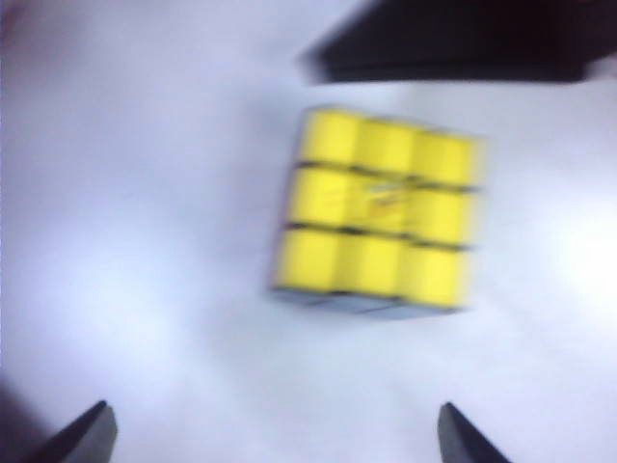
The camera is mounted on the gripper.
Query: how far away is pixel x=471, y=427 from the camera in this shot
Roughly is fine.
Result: Pixel x=471, y=427 sits 0.09 m from the camera.
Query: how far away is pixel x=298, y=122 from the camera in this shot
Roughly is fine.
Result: Pixel x=298, y=122 sits 0.19 m from the camera.
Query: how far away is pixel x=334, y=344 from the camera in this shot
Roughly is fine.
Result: Pixel x=334, y=344 sits 0.18 m from the camera.
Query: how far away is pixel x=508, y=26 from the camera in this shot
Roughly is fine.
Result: Pixel x=508, y=26 sits 0.12 m from the camera.
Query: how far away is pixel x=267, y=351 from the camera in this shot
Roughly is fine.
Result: Pixel x=267, y=351 sits 0.17 m from the camera.
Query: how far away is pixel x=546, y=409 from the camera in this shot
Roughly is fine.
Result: Pixel x=546, y=409 sits 0.19 m from the camera.
